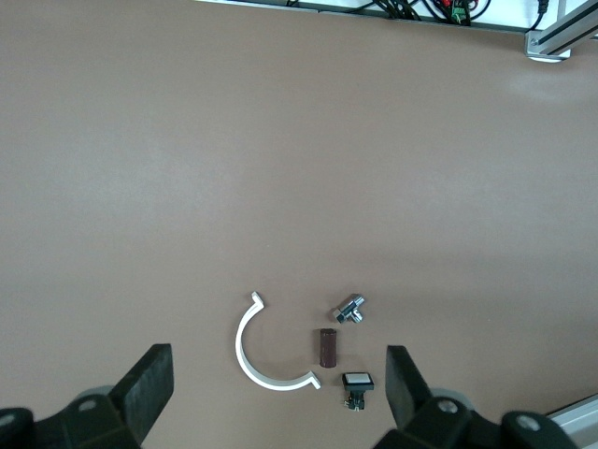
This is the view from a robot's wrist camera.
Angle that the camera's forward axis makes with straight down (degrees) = 4 degrees
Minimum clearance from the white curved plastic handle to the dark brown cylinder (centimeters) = 2 cm
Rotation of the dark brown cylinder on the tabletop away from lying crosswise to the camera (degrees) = 89 degrees
